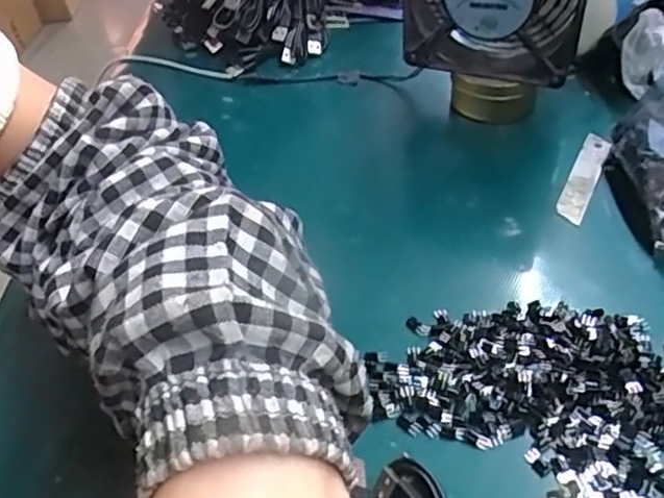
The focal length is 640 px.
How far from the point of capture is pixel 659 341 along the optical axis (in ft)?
1.050

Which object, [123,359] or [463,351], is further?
[463,351]

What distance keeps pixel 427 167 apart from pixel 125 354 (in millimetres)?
378

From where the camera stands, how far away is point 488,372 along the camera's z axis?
1.024 feet

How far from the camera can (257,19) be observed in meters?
0.559

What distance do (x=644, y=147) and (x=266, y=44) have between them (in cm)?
33.3

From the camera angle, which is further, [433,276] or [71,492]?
[433,276]

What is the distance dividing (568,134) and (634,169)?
0.067m

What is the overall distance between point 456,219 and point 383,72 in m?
0.135

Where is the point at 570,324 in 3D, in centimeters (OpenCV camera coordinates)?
(12.1, 3.8, 32.4)

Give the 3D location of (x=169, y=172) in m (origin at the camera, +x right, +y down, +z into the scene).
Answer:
(-0.066, -0.031, 0.262)

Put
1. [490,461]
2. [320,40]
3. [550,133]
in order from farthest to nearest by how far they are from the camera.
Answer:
[320,40]
[550,133]
[490,461]

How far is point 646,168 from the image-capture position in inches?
15.06

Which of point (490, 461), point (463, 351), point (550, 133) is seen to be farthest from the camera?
point (550, 133)

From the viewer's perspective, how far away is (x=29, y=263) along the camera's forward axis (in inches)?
11.17

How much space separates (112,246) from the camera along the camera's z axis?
0.701ft

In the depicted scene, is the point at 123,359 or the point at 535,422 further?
the point at 535,422

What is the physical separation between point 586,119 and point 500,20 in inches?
3.64

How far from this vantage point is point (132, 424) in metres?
0.210

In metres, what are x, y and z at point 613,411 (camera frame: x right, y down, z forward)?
(0.128, 0.074, 0.293)

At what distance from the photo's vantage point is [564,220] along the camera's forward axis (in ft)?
1.305

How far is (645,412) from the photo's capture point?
290mm
